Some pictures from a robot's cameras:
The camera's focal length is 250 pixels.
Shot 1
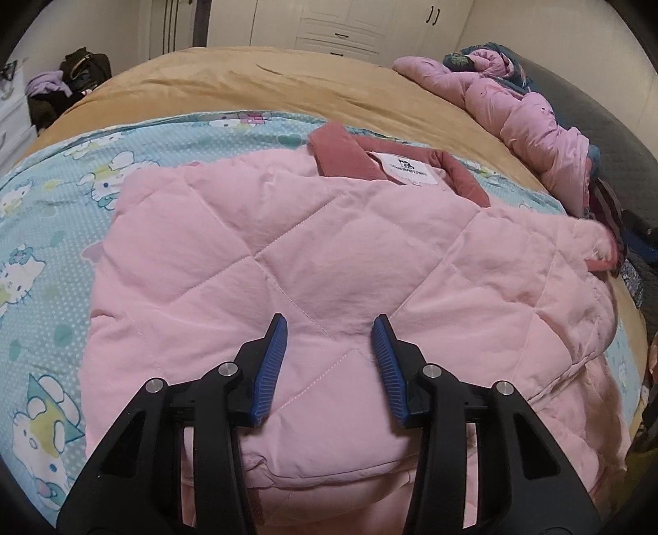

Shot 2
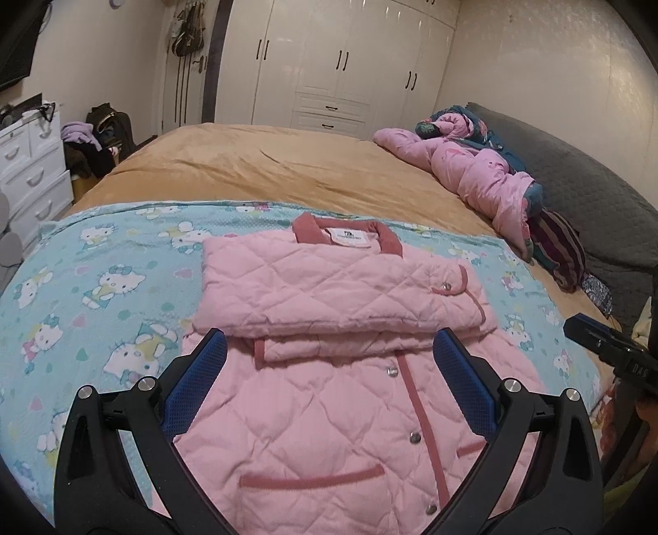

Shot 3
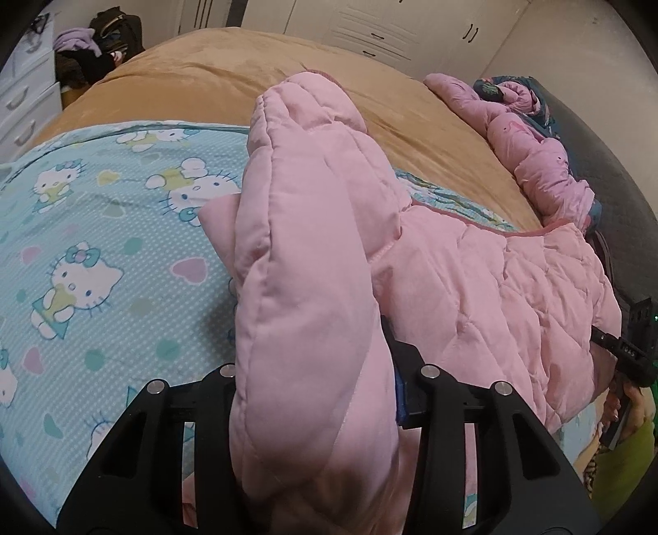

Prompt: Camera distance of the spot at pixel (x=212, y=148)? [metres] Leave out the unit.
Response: 0.305

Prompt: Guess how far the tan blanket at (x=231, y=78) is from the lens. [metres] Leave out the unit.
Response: 0.452

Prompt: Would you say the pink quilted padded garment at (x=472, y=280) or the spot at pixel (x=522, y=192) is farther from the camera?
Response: spot at pixel (x=522, y=192)

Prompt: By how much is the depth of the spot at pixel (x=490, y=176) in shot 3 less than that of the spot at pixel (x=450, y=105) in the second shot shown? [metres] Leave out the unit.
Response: 1.469

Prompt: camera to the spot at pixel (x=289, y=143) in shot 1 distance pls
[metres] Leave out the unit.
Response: 0.288

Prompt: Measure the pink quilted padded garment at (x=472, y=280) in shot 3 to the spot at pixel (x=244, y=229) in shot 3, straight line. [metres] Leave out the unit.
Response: 0.147

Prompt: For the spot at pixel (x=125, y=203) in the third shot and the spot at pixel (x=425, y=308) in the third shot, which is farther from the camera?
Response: spot at pixel (x=125, y=203) in the third shot

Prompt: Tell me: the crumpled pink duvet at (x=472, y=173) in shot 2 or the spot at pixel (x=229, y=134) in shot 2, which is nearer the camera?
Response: crumpled pink duvet at (x=472, y=173) in shot 2

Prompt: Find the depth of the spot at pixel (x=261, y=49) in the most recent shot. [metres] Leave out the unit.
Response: 0.686

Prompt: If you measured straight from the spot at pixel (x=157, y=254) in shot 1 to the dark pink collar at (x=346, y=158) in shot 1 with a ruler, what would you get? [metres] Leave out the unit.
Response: 0.177

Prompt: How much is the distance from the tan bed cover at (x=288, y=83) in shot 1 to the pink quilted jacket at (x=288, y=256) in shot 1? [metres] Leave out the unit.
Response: 0.569

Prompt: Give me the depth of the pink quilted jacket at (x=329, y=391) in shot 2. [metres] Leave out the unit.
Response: 0.266

